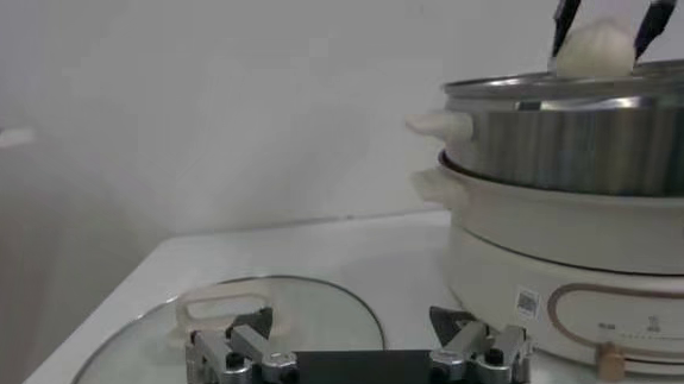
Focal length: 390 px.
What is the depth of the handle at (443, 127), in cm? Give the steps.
Physical span ≈ 5.7 cm
Opposite edges: (407, 127), (472, 127)
Apparent span = 472 - 407 = 65 px
Depth = focal length * physical span / apparent span = 390 * 5.7 / 65 = 34.2 cm
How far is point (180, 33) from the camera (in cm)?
58.5
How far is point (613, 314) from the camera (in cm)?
27.8
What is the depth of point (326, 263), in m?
0.537
